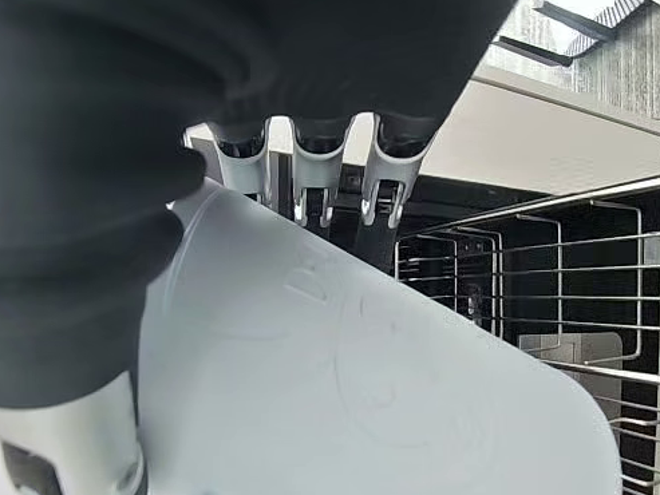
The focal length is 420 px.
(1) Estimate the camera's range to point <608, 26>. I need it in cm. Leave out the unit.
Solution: 77.8
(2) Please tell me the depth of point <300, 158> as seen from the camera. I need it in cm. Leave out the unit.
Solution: 14.0
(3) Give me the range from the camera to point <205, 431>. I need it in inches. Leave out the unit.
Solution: 3.1
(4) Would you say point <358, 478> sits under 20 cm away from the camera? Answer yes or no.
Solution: yes
